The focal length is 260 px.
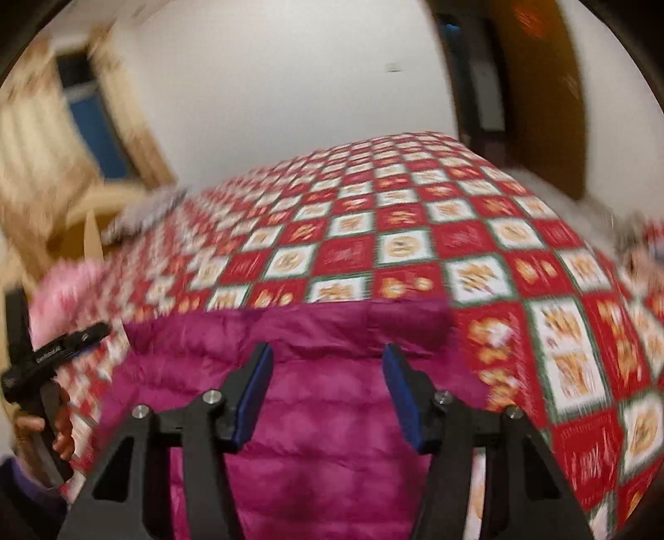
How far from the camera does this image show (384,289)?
12.46 inches

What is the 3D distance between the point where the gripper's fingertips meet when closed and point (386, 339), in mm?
102

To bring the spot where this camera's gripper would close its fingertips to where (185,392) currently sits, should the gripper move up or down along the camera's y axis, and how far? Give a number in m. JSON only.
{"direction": "down", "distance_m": 0.076}

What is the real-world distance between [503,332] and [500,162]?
275.9cm

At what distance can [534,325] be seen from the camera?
0.673 ft

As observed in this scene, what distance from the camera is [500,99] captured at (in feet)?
7.375

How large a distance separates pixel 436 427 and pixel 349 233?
395mm

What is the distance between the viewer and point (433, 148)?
0.701 m

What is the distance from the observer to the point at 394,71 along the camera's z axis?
4.398 feet

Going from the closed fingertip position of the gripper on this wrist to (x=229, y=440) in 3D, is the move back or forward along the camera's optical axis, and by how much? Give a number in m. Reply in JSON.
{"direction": "back", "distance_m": 0.065}

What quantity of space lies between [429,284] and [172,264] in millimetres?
625

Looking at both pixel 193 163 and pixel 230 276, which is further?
pixel 193 163

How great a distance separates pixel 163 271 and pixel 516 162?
308.3 centimetres

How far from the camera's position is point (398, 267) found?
0.340 m

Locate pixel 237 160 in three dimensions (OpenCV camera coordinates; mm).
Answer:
(-705, -1019, 1798)

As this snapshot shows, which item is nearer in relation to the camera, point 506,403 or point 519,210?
point 506,403

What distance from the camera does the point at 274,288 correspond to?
384 millimetres

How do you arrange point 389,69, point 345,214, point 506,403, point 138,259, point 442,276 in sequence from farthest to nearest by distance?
point 389,69, point 138,259, point 345,214, point 442,276, point 506,403

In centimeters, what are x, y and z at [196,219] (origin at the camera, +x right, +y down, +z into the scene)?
(-48.0, -25.7, 85.2)

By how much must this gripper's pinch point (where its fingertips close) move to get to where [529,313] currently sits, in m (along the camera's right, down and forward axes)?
(0.221, -0.009, 0.088)

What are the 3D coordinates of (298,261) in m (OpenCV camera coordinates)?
(-0.045, -0.044, 0.420)

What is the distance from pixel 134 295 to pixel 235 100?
1727 mm

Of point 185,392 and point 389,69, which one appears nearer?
point 185,392

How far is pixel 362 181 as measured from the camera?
611 mm

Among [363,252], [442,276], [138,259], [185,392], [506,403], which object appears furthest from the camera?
[138,259]

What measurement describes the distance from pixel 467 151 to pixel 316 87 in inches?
55.82

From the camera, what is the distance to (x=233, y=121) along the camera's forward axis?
1598 mm
